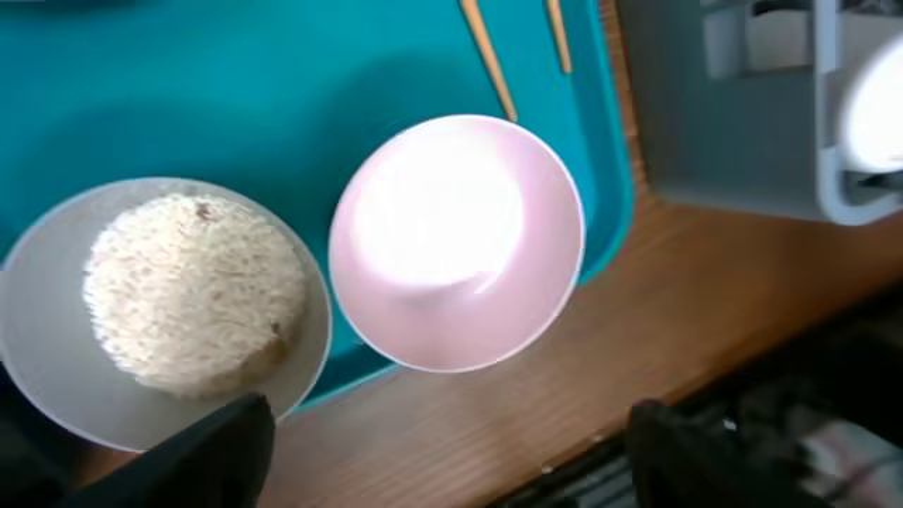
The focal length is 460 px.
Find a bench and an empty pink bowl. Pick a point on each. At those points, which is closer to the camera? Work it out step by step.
Bench: at (677, 325), depth ≈ 32.1 cm
Empty pink bowl: at (457, 242), depth ≈ 24.9 cm
Depths: 24.9 < 32.1
Closer: empty pink bowl
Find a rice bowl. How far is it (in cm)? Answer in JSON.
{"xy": [34, 352], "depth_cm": 17.8}
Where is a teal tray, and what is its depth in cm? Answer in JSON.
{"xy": [212, 98], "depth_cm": 20.6}
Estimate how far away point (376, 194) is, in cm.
22.1
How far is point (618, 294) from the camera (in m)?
0.301
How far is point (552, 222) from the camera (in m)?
0.236
